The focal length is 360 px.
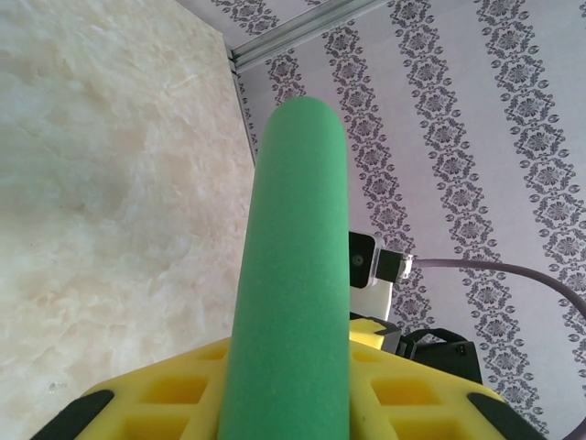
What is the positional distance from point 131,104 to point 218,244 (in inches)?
8.45

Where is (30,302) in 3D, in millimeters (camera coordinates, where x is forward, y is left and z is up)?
(276, 199, -62)

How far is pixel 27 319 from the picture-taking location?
0.890 ft

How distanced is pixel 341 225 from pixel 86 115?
372 millimetres

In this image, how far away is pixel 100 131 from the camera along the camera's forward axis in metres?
0.376

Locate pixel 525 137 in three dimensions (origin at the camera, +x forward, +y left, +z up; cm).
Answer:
(60.1, -40.1, 14.5)

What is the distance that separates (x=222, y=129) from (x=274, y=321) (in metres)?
0.586

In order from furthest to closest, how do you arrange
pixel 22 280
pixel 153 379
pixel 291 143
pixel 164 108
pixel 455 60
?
1. pixel 455 60
2. pixel 164 108
3. pixel 22 280
4. pixel 291 143
5. pixel 153 379

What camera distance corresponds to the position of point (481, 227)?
636 mm

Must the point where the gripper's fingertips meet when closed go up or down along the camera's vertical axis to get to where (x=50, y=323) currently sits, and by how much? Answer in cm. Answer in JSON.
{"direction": "down", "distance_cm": 4.6}

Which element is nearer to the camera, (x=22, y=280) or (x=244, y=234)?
(x=22, y=280)

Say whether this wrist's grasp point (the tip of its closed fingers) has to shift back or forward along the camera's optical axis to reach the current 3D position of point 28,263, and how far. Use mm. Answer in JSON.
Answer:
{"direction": "forward", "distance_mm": 188}

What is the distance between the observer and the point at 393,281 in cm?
25.4

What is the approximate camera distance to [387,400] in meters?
0.071

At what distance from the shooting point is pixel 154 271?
0.398 meters

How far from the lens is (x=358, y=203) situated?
0.719 metres

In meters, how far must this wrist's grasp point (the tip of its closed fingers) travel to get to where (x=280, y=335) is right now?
0.035

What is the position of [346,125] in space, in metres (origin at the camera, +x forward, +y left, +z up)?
(0.718, -0.119, 0.195)

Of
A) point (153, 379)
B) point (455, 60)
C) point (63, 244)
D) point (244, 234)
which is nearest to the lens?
point (153, 379)

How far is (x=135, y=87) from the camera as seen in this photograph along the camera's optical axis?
0.441m

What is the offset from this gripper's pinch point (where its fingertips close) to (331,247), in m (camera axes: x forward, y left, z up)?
(-0.017, -0.009, 0.029)

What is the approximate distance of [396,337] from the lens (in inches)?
8.69

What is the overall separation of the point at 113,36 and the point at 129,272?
0.283 meters

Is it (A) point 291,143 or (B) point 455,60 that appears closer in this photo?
(A) point 291,143

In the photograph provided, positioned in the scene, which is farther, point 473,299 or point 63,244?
point 473,299

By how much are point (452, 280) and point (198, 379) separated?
2.218 ft

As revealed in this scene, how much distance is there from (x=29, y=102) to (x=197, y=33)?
0.376 m
